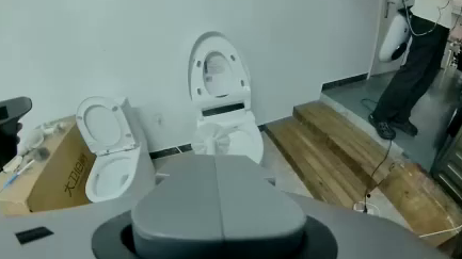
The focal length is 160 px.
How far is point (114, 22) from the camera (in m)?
0.88
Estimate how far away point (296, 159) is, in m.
1.17
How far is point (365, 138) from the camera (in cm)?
104.2
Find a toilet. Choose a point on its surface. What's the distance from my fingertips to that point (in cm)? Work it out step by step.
Where the fingertips would meet: at (206, 185), depth ≈ 10.7 cm
Toilet: at (218, 70), depth ≈ 110.9 cm
Ahead = object depth - fingertip depth = 110.9 - 10.7 = 100.2 cm
Right of the fingertips ≈ 1.7 cm
Down from the fingertips ≈ -32.1 cm
Total distance = sqrt(ahead^2 + right^2 + down^2) = sqrt(100.2^2 + 1.7^2 + (-32.1)^2) = 105.2 cm
